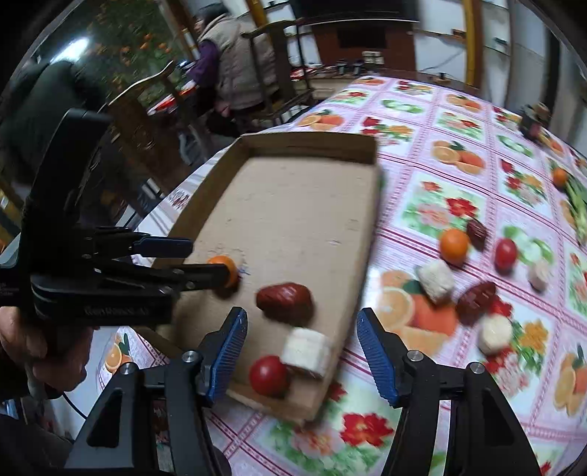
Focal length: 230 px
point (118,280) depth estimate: 8.8 cm.
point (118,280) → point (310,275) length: 16.2 cm.
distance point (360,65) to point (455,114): 190.6 cm.
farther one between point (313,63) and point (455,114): Point (313,63).
